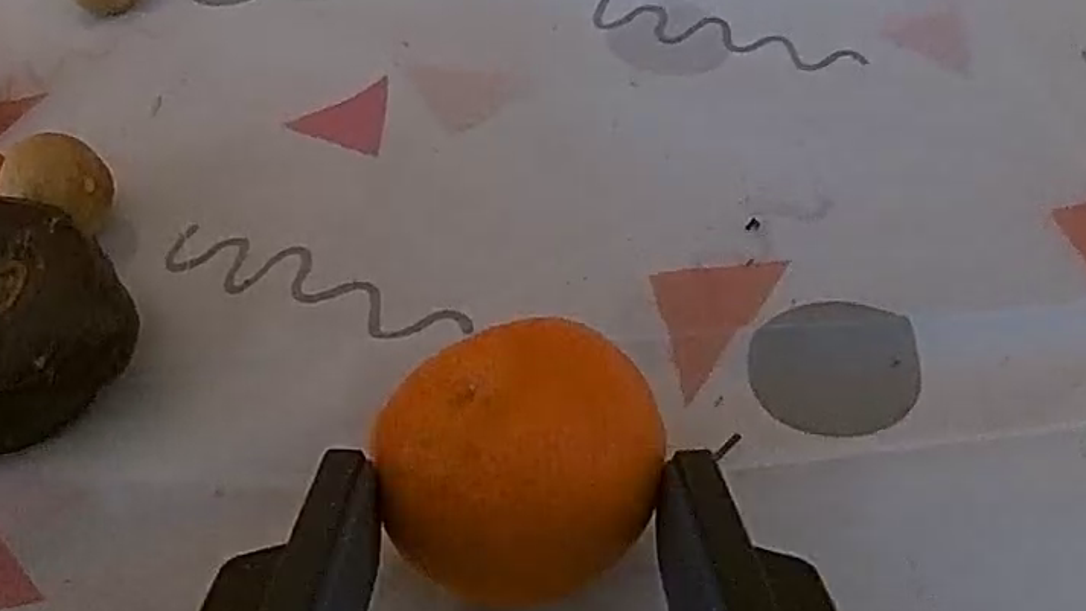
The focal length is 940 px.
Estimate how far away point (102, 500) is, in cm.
14.1
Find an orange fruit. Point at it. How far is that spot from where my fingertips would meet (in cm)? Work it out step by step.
Where the fingertips would meet: at (523, 483), depth ~ 12.9 cm
Orange fruit: at (523, 444), depth ~ 11.0 cm
Ahead = object depth - fingertip depth = 11.0 - 12.9 = -1.9 cm
Right of the fingertips ~ 0.0 cm
Down from the fingertips ~ -1.0 cm
Distance = sqrt(ahead**2 + right**2 + down**2) = sqrt((-1.9)**2 + 0.0**2 + (-1.0)**2) = 2.1 cm
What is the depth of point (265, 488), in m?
0.14
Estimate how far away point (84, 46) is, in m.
0.24
